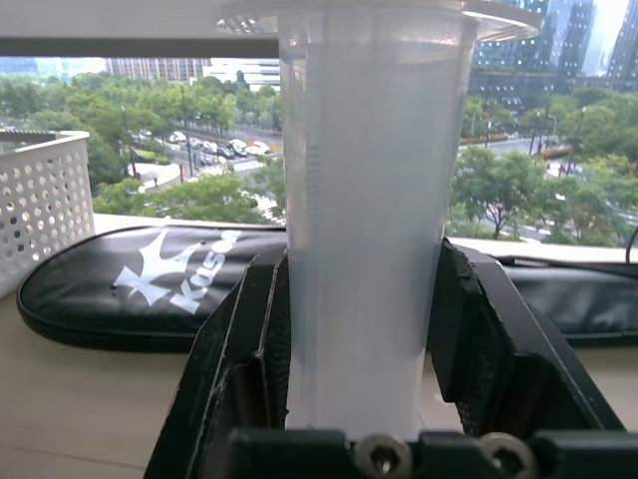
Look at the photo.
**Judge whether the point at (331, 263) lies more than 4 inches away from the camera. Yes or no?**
no

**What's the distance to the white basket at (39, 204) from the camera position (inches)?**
14.8 inches

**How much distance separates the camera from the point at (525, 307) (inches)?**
2.6 inches

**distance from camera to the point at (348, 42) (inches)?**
2.5 inches

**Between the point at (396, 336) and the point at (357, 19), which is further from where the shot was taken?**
the point at (396, 336)

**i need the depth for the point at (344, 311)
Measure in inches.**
3.3 inches

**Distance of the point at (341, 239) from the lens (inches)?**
3.1 inches

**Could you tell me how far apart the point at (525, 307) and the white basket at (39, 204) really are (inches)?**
17.0 inches

